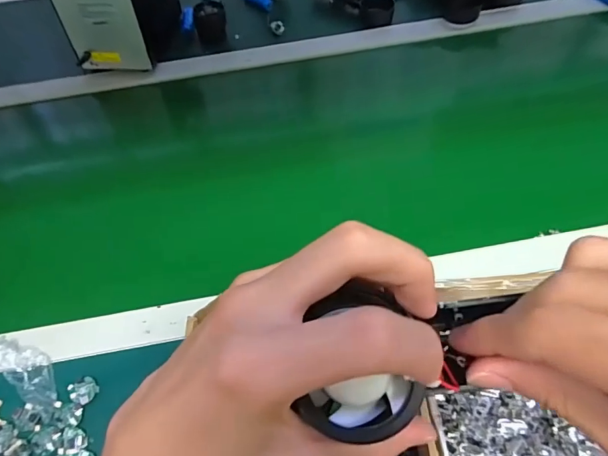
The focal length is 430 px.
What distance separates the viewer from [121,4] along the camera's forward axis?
0.602 m

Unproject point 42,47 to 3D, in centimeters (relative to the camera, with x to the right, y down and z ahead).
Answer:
(-78.0, -53.6, 122.9)

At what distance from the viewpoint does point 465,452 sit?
36.6cm

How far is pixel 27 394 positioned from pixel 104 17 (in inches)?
20.97

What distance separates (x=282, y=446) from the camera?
155 mm

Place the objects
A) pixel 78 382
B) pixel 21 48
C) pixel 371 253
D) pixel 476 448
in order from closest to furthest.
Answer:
1. pixel 371 253
2. pixel 476 448
3. pixel 78 382
4. pixel 21 48

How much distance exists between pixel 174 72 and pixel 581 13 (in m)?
0.729

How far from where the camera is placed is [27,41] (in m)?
1.183

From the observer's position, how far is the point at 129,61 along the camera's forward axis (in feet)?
2.229

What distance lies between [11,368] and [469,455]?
0.420m

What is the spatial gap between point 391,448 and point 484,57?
87.3cm

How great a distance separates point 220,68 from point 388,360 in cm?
72.1

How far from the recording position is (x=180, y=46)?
29.55 inches

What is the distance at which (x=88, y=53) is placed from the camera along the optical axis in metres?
0.681

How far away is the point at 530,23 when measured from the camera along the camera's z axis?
2.681ft

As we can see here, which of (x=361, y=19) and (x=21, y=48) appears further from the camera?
(x=21, y=48)

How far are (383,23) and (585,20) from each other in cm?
36.9

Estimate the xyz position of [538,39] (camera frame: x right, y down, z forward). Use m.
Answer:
(0.431, -0.352, 0.851)

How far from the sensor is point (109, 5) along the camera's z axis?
23.98 inches

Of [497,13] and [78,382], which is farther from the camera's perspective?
[497,13]

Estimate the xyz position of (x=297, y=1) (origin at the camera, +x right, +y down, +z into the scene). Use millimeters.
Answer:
(-16, -435, 838)

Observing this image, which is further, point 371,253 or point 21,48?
point 21,48

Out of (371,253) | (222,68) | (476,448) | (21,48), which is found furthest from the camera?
(21,48)
